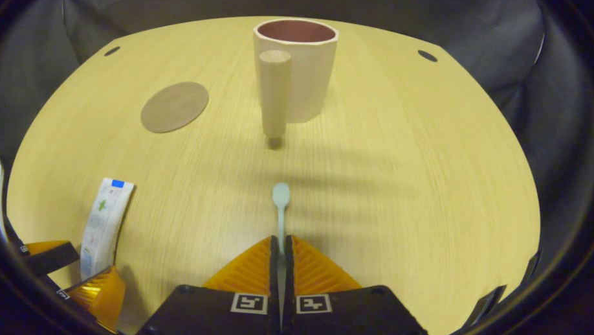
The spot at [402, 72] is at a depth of thirty centimetres.
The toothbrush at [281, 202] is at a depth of sixteen centimetres.
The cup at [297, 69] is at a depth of fifteen centimetres.
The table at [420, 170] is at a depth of twenty centimetres.
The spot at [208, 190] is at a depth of seventeen centimetres.
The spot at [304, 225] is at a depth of sixteen centimetres.
